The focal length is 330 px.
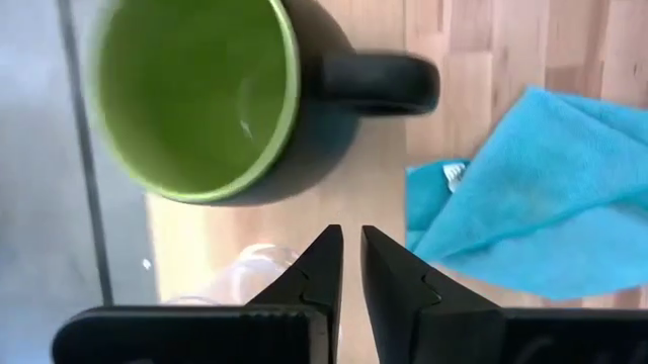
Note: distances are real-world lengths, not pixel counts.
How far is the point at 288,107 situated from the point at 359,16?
126 millimetres

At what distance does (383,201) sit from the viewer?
0.209 m

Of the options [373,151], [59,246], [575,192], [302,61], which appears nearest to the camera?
[302,61]

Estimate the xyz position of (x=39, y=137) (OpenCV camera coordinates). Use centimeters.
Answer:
(-134.1, -22.4, 151.9)

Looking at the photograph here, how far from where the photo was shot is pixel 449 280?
2.70 inches

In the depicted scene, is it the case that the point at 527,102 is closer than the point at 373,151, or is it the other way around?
the point at 373,151

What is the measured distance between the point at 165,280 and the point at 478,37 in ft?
1.168

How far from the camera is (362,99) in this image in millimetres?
111

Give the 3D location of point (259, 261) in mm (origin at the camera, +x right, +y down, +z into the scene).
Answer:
(-47, 54, 230)

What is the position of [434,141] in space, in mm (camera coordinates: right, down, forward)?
(114, -46, 345)

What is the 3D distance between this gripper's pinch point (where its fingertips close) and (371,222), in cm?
10.6

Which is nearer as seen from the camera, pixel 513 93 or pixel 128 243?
pixel 513 93

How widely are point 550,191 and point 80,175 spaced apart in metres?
1.805

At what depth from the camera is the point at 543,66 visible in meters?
0.304

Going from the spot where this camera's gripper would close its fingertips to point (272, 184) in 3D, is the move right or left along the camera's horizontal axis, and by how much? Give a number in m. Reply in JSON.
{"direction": "left", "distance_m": 0.030}

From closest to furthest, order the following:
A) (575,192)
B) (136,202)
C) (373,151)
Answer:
(373,151)
(575,192)
(136,202)

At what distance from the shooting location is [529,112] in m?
0.299

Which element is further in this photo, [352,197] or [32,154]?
[32,154]

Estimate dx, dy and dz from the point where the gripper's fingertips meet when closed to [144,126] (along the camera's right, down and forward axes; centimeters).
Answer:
(-8.8, -4.4, 3.0)

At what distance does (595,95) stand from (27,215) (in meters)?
2.196

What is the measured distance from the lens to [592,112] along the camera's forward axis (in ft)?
0.940

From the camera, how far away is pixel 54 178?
5.055 feet

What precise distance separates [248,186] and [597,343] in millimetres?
95

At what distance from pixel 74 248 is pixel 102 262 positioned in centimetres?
17.1

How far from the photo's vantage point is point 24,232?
1.646m

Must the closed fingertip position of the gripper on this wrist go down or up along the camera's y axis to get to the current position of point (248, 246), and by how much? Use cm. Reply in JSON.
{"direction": "down", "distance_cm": 2.6}

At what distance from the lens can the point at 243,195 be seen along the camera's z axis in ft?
0.385
